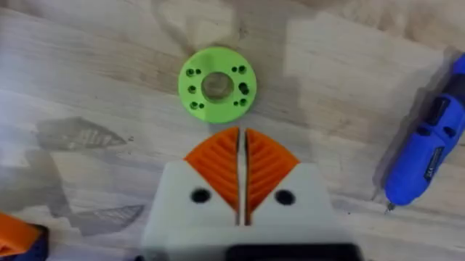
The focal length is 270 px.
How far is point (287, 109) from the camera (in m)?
0.34
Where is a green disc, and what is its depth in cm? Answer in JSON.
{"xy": [216, 59], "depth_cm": 28.7}
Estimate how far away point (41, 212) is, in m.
0.38
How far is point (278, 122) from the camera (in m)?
0.34
